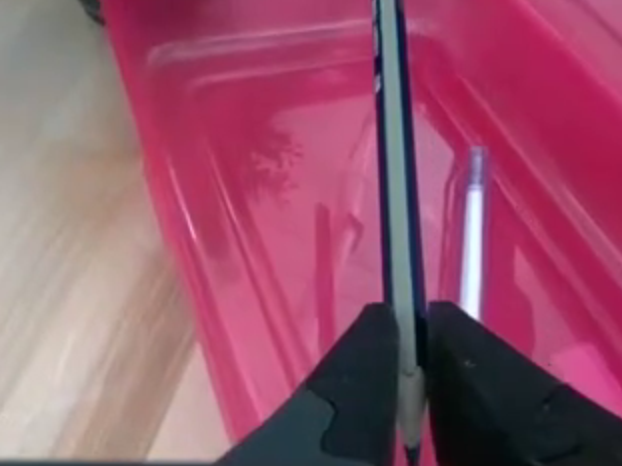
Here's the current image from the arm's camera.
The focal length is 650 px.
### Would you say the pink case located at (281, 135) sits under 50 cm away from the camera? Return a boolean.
True

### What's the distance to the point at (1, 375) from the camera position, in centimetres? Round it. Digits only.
19

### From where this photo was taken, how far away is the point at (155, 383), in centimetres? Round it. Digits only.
19

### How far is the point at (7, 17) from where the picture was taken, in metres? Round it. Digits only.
0.30

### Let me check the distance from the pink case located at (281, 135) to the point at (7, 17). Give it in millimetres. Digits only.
158

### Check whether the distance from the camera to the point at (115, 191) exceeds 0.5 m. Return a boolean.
False

